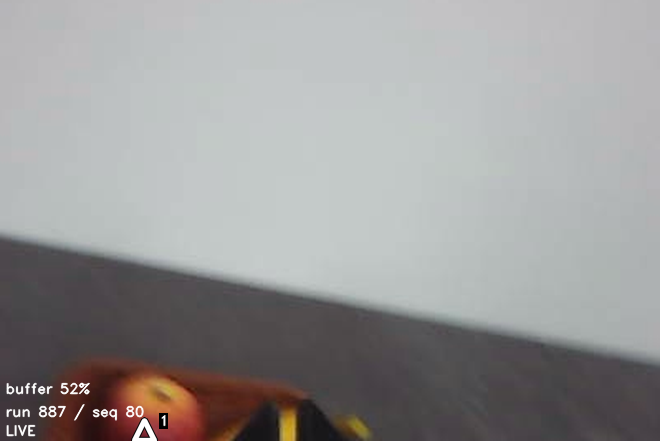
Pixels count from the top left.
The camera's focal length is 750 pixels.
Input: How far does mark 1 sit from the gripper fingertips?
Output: approx. 374 millimeters
